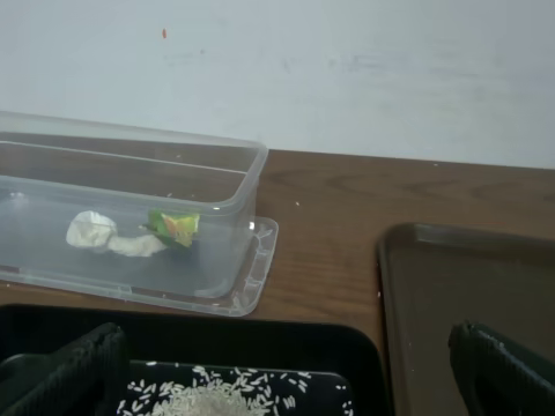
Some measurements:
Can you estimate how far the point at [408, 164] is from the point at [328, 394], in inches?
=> roughly 16.7 inches
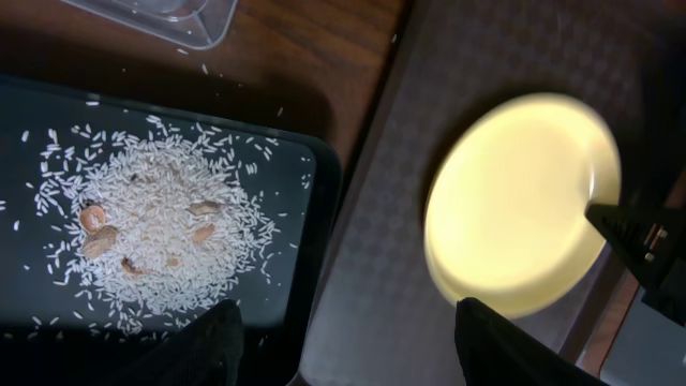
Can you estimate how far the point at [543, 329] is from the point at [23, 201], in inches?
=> roughly 17.5 inches
